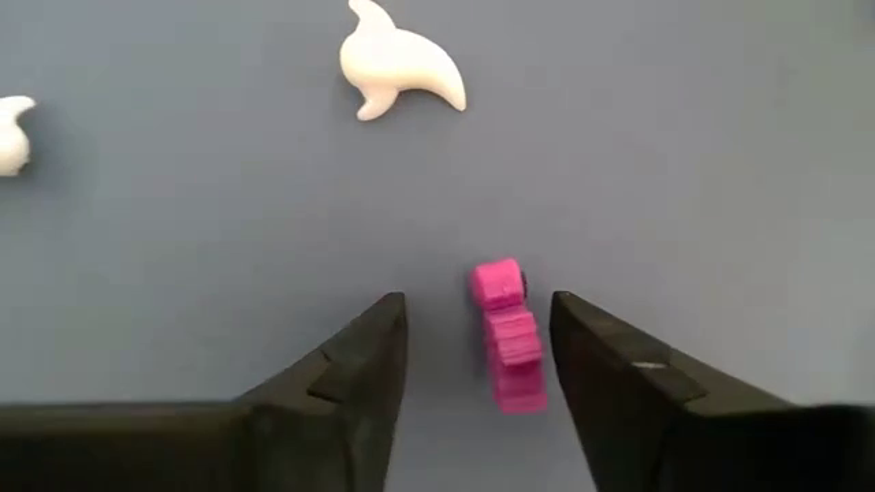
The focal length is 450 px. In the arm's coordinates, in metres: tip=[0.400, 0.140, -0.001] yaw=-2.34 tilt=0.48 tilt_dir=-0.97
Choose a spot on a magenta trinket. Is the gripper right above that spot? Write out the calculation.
Magenta trinket: at (506, 335)
Spot straight below the gripper: (480, 321)
Offset right in the image: about 0.004 m
Offset up in the image: about -0.002 m
Image right, in the arm's axes = (cos(yaw), sin(yaw)) = (cos(-2.34), sin(-2.34)) = (-0.696, -0.718)
Image up, in the arm's axes = (-sin(yaw), cos(yaw)) = (0.718, -0.696)
Move = offset right * image right + offset up * image up = 0.004 * (-0.696, -0.718) + (-0.002) * (0.718, -0.696) = (-0.004, -0.001) m
New position = tip + move = (0.400, 0.140) + (-0.004, -0.001) = (0.396, 0.139) m
Length of the move = sqrt((-0.004)^2 + (-0.001)^2) = 0.004 m
Lined up (within 0.02 m)? 0.004 < 0.02, so yes
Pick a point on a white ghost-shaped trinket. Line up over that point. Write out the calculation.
White ghost-shaped trinket: at (399, 74)
Spot straight below the gripper: (480, 321)
Offset right in the image: about -0.020 m
Offset up in the image: about 0.058 m
Image right, in the arm's axes = (cos(yaw), sin(yaw)) = (cos(-2.34), sin(-2.34)) = (-0.696, -0.718)
Image up, in the arm's axes = (-sin(yaw), cos(yaw)) = (0.718, -0.696)
Move = offset right * image right + offset up * image up = -0.020 * (-0.696, -0.718) + 0.058 * (0.718, -0.696) = (0.056, -0.026) m
New position = tip + move = (0.400, 0.140) + (0.056, -0.026) = (0.456, 0.114) m
Length of the move = sqrt(0.056^2 + (-0.026)^2) = 0.062 m
Lined up before moving (within 0.02 m)? 0.062 >= 0.02, so no
